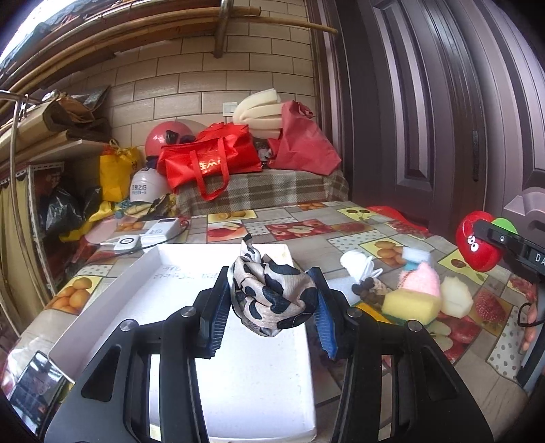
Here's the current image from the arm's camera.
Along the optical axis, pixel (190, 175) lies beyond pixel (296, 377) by 58 centimetres.
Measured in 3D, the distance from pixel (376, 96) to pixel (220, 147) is 81 centimetres.
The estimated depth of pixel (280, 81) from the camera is 104 centimetres.
